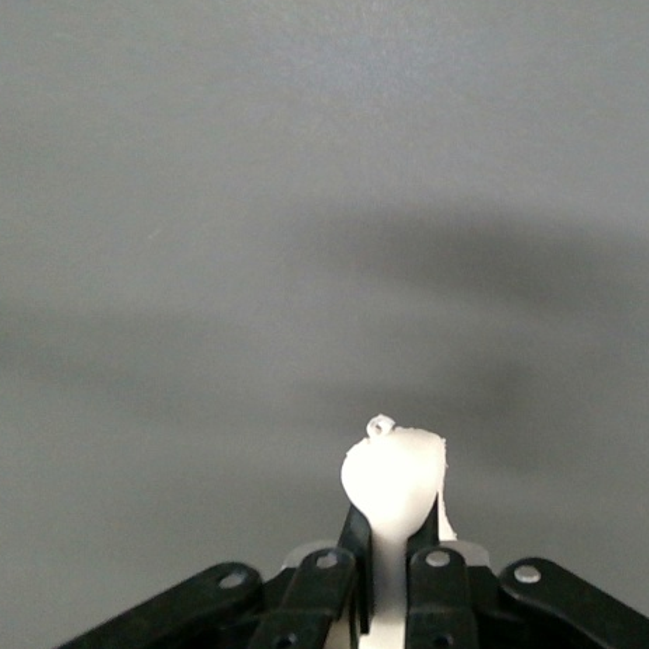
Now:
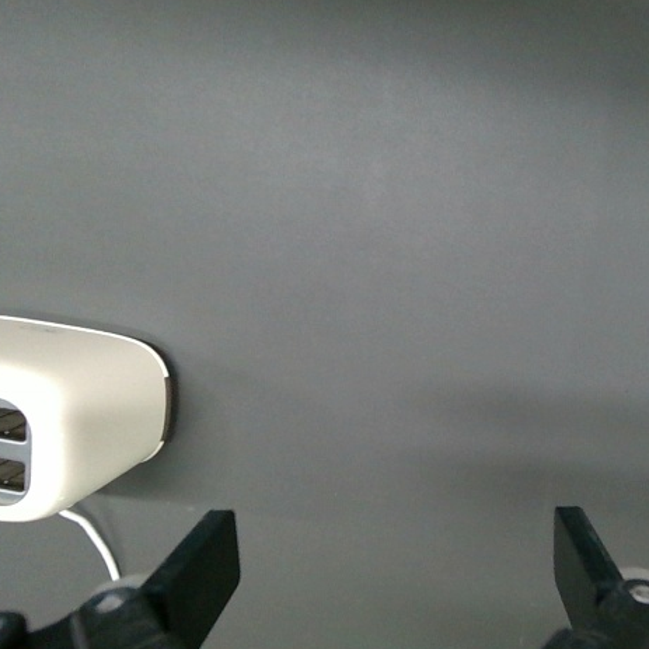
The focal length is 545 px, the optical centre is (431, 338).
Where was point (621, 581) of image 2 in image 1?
on the gripper
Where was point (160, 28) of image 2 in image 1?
out of view
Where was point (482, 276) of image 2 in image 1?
[484, 163]
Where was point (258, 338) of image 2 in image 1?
[3, 261]
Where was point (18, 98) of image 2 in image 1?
out of view
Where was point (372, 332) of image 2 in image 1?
[246, 265]
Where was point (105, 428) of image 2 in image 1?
out of view
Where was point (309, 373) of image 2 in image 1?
[121, 336]
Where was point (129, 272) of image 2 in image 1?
out of view
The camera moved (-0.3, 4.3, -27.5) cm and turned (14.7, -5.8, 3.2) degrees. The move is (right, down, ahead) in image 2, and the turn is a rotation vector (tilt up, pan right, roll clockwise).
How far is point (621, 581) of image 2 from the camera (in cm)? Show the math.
Match in image 1: it moves with the camera, so can't triangulate
Estimated depth ≈ 11.4 cm
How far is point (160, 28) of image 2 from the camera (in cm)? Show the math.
Match in image 1: out of view, so can't triangulate
Estimated depth ≈ 51.3 cm
